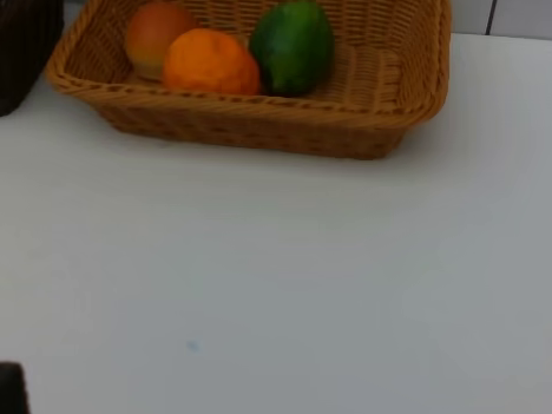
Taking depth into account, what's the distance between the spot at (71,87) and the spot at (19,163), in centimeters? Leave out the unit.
8
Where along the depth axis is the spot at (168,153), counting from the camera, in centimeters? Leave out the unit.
57
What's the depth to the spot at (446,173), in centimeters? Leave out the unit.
55
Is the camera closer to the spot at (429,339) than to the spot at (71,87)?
Yes.
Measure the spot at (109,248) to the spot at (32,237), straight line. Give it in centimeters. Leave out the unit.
6
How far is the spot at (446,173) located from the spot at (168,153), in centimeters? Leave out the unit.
22
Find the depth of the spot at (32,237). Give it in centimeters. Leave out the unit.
51
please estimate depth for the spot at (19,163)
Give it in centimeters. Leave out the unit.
56
